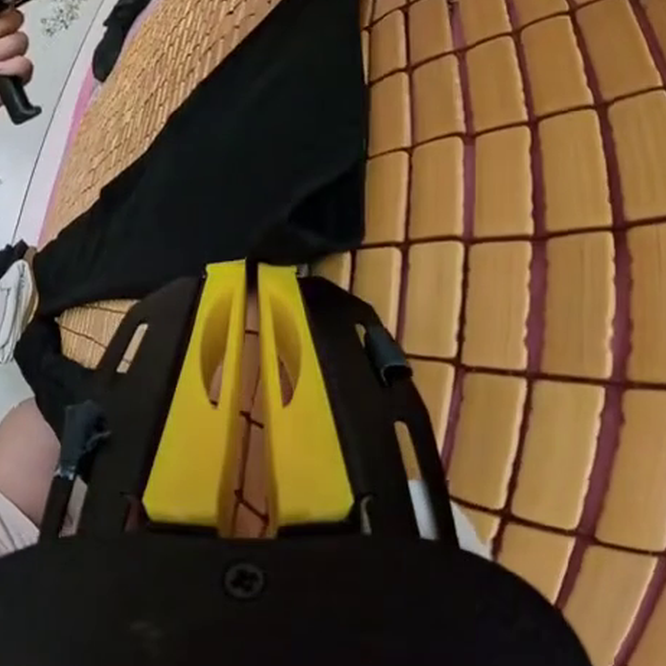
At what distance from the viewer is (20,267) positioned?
912 millimetres

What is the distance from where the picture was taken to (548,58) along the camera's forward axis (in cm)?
11.4

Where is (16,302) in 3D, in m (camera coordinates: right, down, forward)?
(-0.882, -0.058, 0.902)

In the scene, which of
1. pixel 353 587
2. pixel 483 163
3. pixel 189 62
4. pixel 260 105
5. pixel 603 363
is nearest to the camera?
pixel 353 587

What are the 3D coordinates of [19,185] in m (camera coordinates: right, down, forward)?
(-1.234, -0.558, 1.197)

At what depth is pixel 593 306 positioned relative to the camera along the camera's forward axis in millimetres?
105

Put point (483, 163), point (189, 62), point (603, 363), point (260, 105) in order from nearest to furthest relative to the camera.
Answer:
point (603, 363), point (483, 163), point (260, 105), point (189, 62)

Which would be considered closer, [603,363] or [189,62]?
[603,363]

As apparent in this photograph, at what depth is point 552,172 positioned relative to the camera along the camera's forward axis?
0.115 metres

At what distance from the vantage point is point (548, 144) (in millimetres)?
116

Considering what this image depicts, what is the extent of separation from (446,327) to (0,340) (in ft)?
3.985

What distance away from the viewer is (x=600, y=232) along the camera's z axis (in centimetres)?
10.4

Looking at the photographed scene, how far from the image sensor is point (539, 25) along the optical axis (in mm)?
115

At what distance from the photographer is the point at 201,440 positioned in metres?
0.070

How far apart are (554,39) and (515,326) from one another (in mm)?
103

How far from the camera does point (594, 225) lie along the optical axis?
106 millimetres

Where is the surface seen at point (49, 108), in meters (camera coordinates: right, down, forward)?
(-1.162, -0.917, 1.219)

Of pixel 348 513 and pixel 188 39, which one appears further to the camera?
pixel 188 39

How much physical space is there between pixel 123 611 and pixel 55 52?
2.037 meters

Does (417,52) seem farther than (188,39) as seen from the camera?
No

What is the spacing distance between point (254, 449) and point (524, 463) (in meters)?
0.129

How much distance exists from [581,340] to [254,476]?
15.6 centimetres

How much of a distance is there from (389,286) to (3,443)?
86.0 cm
